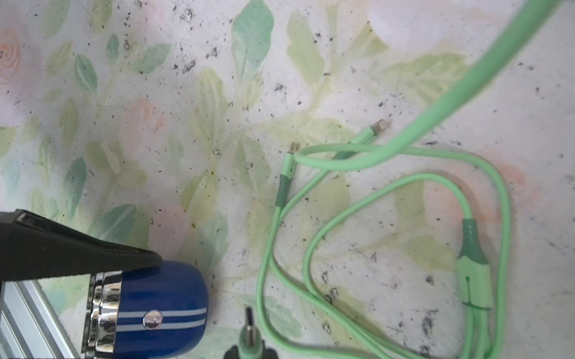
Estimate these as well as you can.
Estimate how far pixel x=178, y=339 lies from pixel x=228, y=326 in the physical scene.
About 4.2 cm
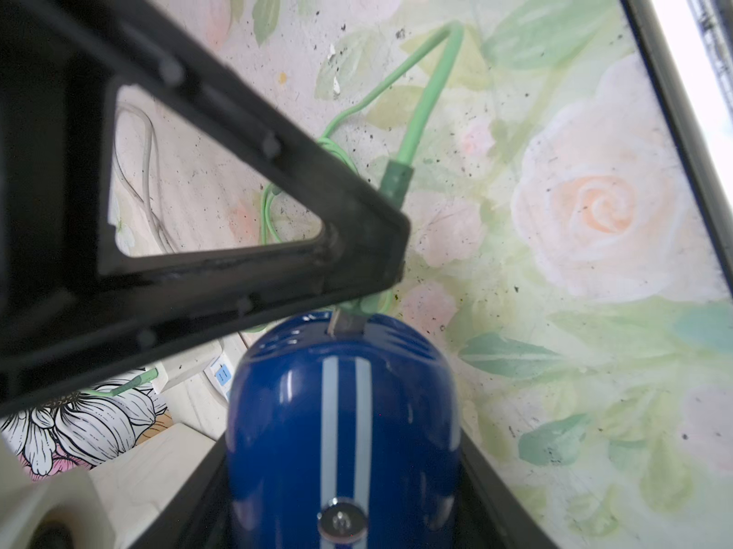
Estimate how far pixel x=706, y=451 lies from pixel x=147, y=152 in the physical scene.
About 51.1 cm
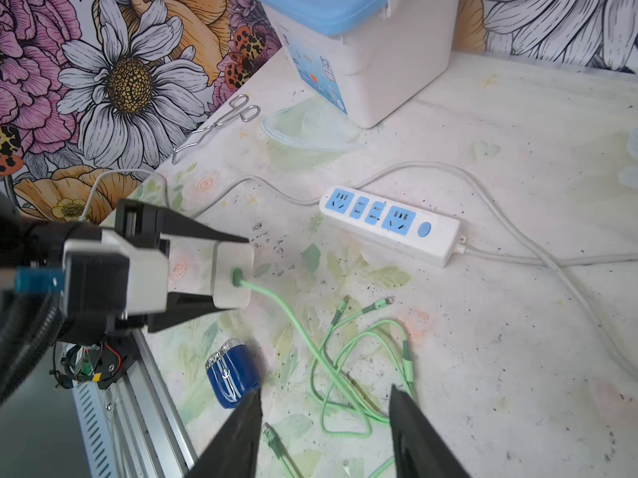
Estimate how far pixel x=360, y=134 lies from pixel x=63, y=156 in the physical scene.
About 61.2 cm
